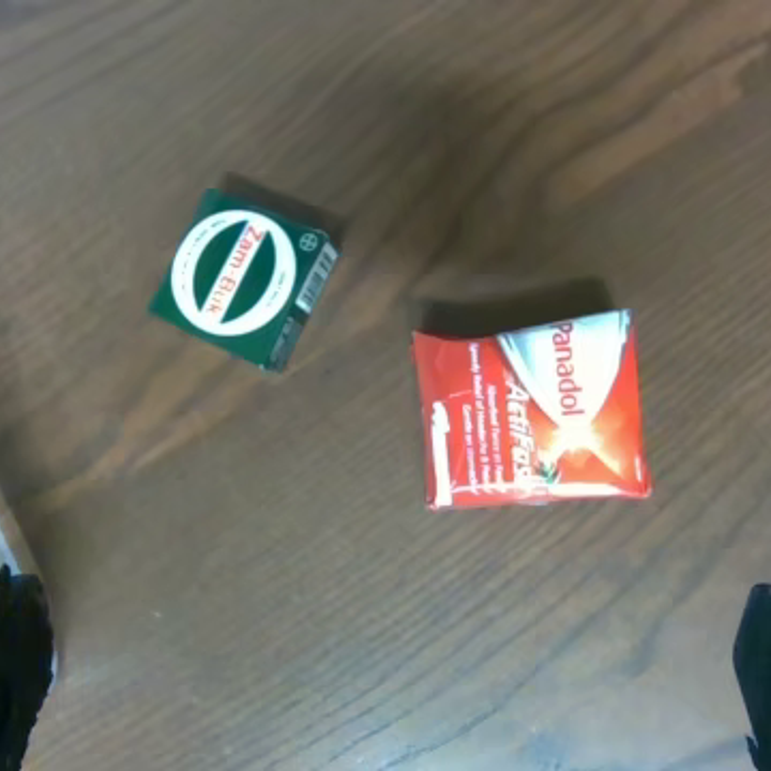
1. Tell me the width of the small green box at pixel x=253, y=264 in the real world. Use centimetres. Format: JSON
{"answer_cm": 6.4}
